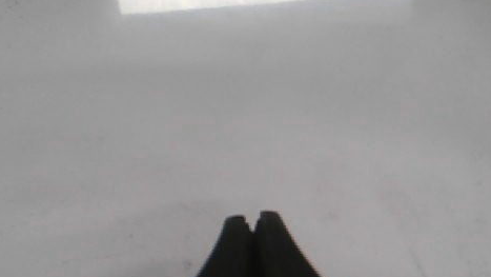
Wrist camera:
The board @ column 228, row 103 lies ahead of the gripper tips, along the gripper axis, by 5 cm.
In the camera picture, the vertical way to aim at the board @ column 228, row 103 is up.
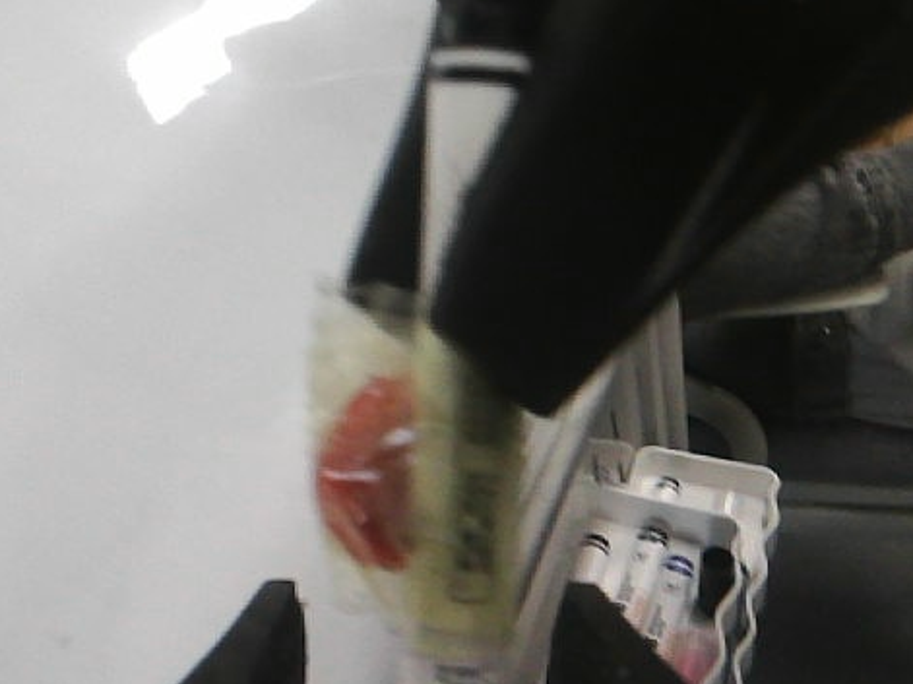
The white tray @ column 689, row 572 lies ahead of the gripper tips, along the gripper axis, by 29 cm.
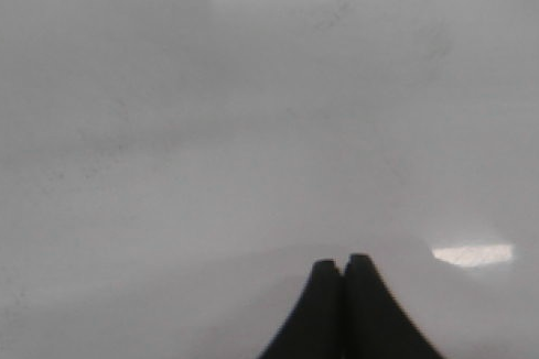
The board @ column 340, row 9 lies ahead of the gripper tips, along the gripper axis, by 5 cm.
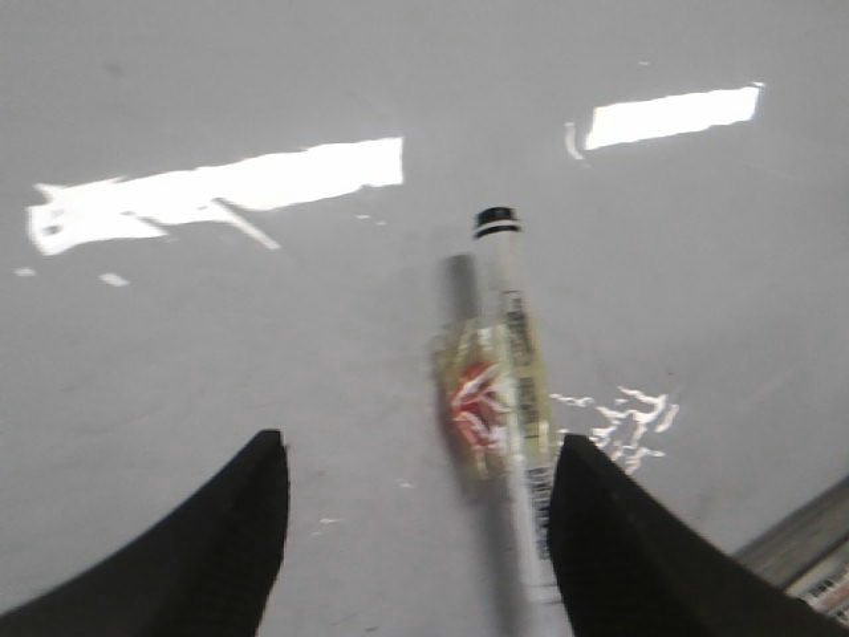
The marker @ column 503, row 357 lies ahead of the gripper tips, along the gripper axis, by 7 cm.
